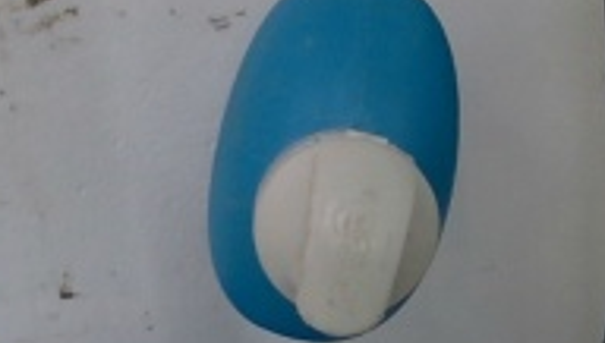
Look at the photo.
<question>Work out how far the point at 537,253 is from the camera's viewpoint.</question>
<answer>32.9 centimeters.</answer>
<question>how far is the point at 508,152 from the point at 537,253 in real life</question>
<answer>5.0 centimeters.</answer>
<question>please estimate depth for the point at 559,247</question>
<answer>32.9 centimeters.</answer>
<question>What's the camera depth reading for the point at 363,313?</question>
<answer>12.0 centimeters.</answer>
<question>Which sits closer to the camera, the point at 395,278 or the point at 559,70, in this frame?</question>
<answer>The point at 395,278.</answer>
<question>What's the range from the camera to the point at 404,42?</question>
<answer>14.9 centimeters.</answer>
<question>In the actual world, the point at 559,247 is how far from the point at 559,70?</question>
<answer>8.0 centimeters.</answer>
